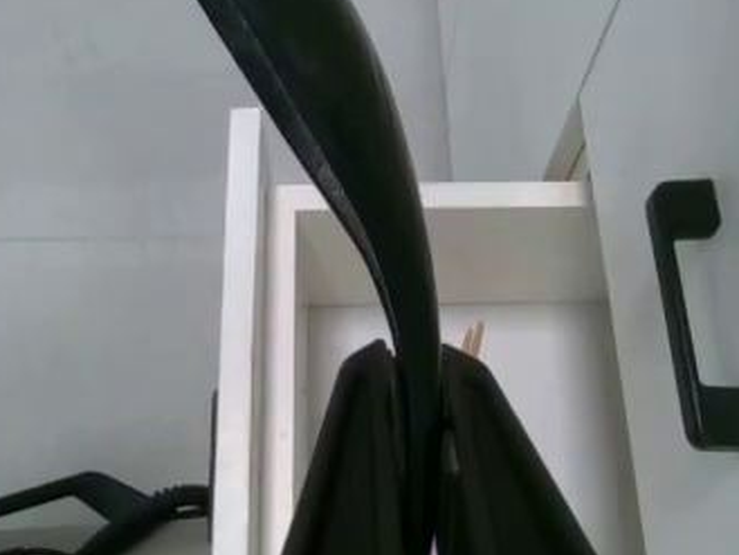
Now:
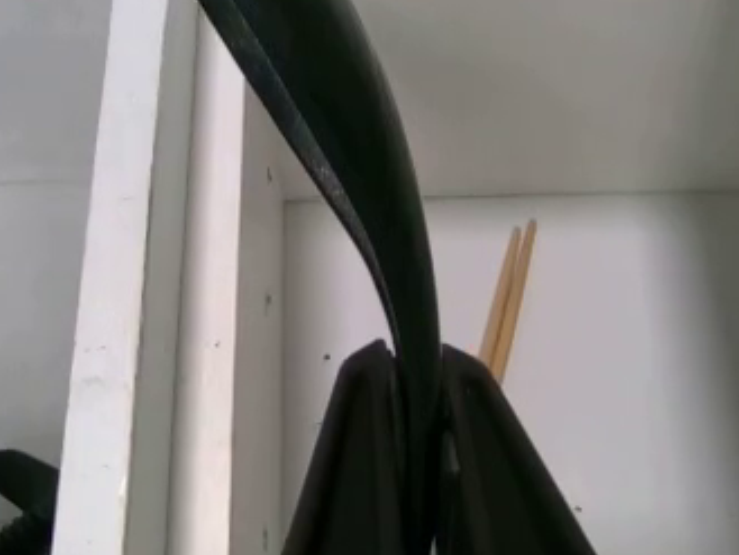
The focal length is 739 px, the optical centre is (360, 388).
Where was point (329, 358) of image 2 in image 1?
hidden
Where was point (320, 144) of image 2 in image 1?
on the gripper
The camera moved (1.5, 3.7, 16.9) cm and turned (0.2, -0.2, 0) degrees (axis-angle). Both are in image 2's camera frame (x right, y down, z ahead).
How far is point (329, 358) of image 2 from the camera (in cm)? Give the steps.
Same point in image 1: hidden, so can't triangulate
Depth by eye: about 36.7 cm
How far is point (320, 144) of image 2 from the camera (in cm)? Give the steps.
Same point in image 1: it moves with the camera, so can't triangulate
Depth by eye: about 8.2 cm
